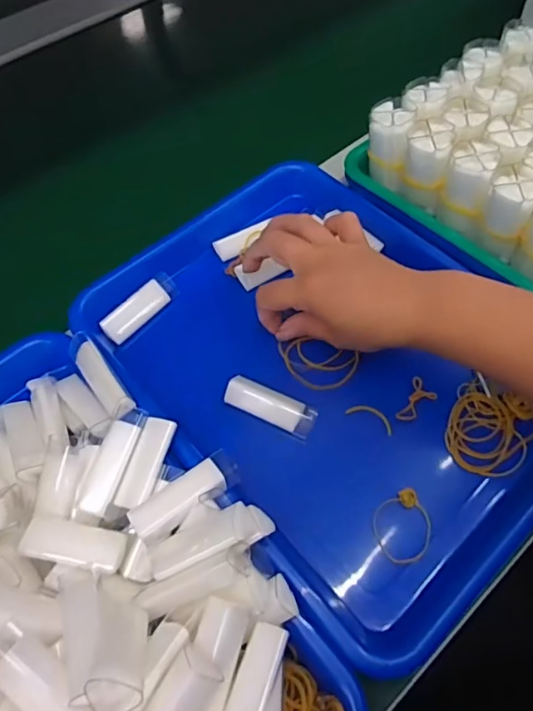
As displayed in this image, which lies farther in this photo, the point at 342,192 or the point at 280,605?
the point at 342,192

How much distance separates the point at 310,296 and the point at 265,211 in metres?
0.146

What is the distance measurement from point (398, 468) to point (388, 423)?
3.1 cm

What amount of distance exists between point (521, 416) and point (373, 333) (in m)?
0.116

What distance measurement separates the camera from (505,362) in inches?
11.26

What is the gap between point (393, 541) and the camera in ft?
1.046

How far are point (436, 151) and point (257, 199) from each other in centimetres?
15.3

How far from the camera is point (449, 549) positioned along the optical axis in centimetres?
31.2

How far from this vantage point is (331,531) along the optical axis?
32.4 centimetres

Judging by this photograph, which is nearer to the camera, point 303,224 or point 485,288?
point 485,288

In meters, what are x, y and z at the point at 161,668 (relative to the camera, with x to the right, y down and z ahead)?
(-0.046, 0.142, 0.243)

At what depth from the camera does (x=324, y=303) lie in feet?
1.113

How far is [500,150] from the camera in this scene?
1.207ft

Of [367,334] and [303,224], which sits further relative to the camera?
[303,224]

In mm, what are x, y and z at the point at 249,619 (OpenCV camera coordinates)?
(-7, 131, 262)

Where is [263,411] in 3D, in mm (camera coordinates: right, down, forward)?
(-1, 39, 362)

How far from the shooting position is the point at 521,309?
0.282 m

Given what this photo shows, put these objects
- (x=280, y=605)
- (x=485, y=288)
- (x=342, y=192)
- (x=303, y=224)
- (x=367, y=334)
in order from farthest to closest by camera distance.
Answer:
(x=342, y=192), (x=303, y=224), (x=367, y=334), (x=485, y=288), (x=280, y=605)

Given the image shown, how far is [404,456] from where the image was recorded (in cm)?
34.4

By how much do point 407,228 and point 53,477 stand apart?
1.036 feet

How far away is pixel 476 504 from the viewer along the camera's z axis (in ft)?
1.061

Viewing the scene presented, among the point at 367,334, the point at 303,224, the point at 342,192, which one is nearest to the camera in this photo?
the point at 367,334

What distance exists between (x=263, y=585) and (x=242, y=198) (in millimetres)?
310
